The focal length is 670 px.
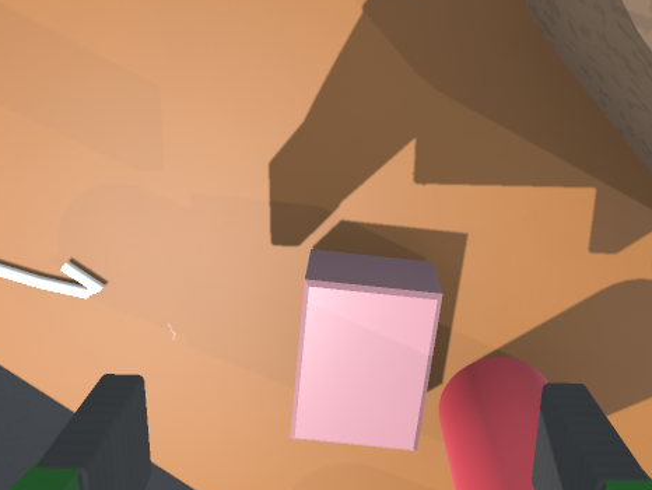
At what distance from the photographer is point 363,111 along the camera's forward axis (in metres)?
0.165

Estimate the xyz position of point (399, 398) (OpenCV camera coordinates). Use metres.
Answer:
(0.018, 0.037, 0.161)

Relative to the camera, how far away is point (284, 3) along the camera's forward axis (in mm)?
158

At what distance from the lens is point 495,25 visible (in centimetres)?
15.8

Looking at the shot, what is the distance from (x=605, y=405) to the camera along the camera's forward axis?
0.187 meters

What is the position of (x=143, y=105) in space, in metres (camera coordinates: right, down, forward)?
(-0.045, -0.034, 0.167)

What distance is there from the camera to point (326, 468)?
0.647 feet

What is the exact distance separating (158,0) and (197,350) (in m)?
0.091

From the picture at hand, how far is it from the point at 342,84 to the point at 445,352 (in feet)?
0.252

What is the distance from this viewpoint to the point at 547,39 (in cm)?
15.7

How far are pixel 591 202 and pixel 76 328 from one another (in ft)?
0.463

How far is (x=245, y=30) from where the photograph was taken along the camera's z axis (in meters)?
0.161

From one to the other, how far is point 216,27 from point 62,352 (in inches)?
3.87

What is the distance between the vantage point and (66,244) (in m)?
0.179
